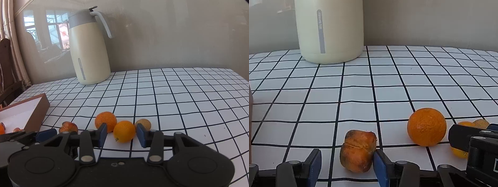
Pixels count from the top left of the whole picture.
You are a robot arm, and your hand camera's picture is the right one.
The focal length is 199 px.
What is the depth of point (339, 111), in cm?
24.5
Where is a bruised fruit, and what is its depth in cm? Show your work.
Position in the image: (358, 151)
Endpoints: (352, 171), (363, 130)
Apparent size = sqrt((363 - 352)**2 + (171 - 130)**2) = 42 px
Physical size ~ 3.2 cm
Distance from the camera = focal length * physical size / apparent size = 199 * 3.2 / 42 = 15.2 cm
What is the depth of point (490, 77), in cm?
30.8
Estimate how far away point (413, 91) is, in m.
0.275
